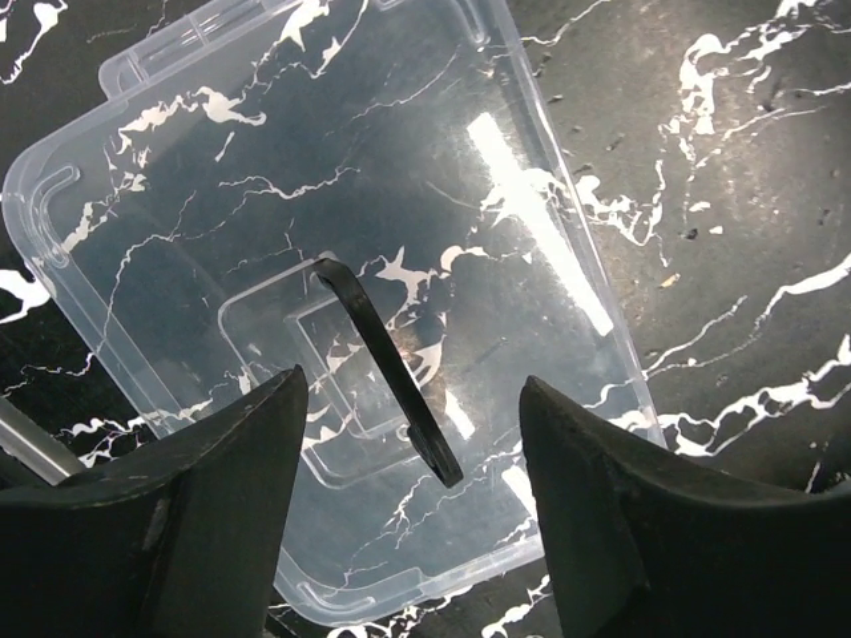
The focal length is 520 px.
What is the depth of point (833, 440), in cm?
22.5
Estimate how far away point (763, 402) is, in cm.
21.7
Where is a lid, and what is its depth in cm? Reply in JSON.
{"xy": [273, 136], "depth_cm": 17.4}
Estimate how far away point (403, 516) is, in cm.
22.8
